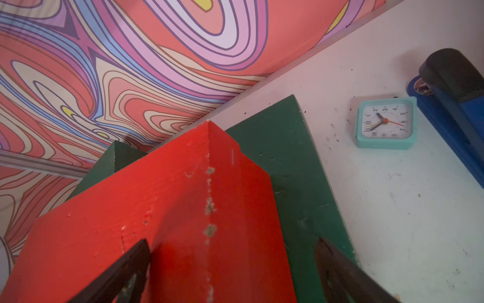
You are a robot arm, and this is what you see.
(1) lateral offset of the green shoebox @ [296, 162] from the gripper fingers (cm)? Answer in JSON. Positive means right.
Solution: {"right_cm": 6.6}
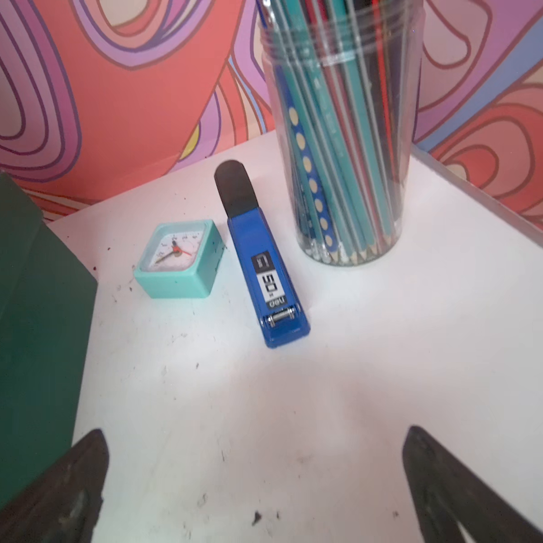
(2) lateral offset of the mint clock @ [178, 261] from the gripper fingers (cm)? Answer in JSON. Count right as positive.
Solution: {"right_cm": -6.7}
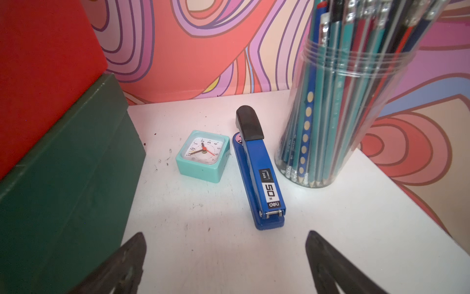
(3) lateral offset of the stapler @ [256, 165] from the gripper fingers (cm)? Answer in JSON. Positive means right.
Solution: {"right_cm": 3.2}
